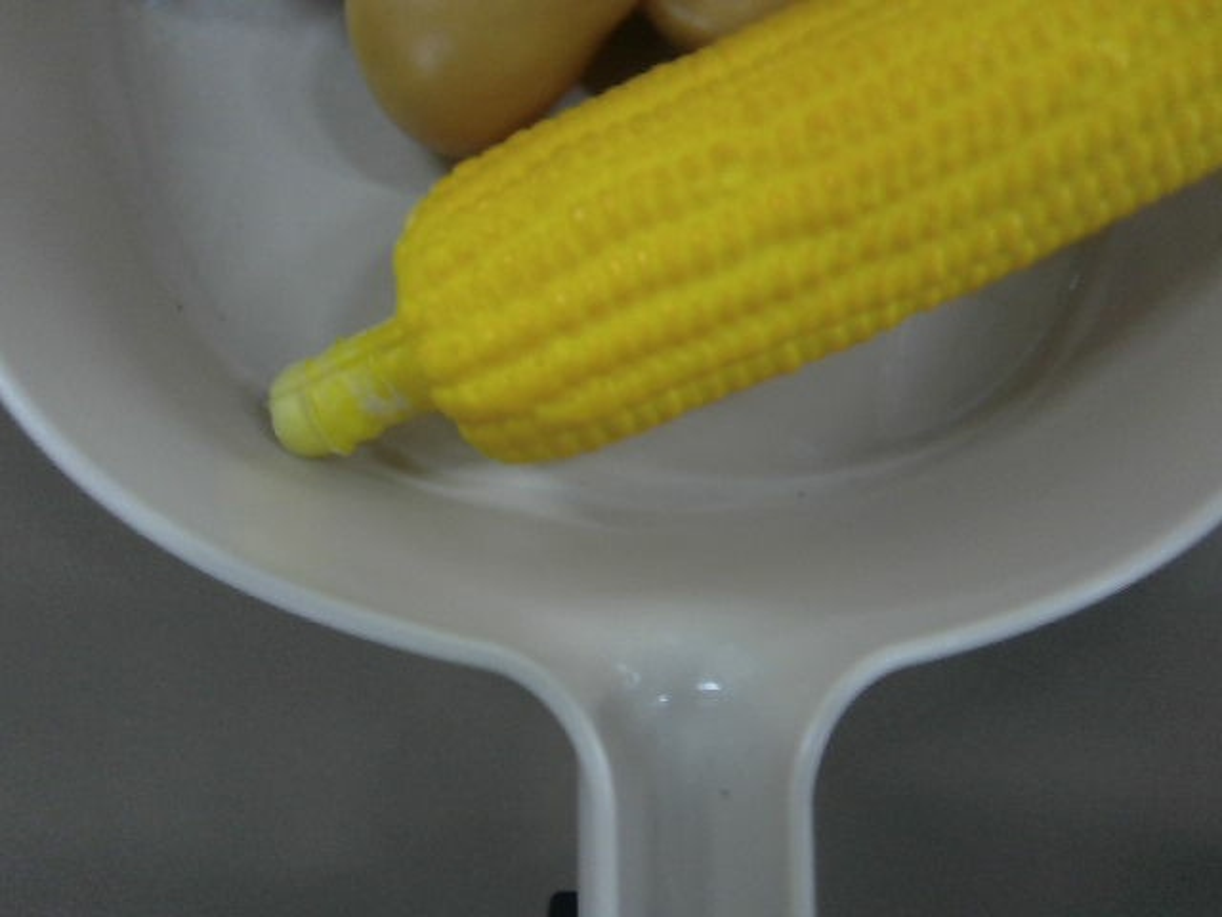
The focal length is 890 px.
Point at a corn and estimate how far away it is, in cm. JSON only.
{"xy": [829, 172], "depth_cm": 13.2}
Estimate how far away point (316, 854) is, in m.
0.195
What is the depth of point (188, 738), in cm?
19.0
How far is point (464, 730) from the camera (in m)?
0.193
